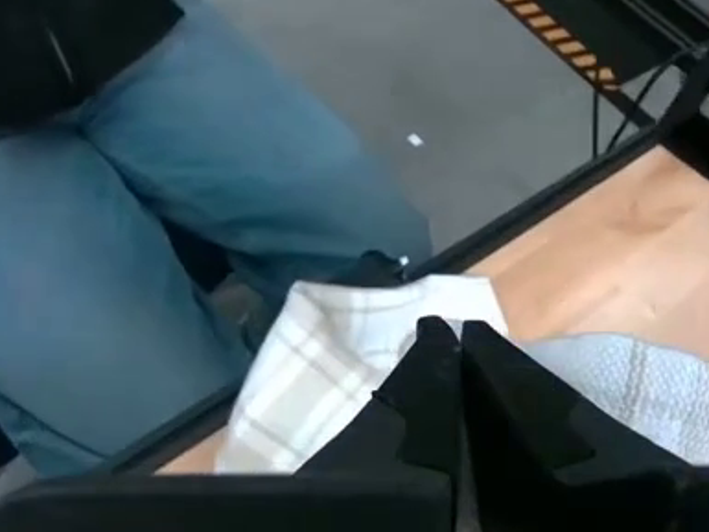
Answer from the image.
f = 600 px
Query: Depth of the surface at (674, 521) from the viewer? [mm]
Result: about 36 mm
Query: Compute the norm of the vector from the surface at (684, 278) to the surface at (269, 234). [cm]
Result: about 38.7 cm
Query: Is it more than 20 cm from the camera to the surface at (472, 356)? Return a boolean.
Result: false
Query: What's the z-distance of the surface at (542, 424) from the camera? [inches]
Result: about 2.6 in
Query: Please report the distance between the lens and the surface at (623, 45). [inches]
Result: about 22.9 in
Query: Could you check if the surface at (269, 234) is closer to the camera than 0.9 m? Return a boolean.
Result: true
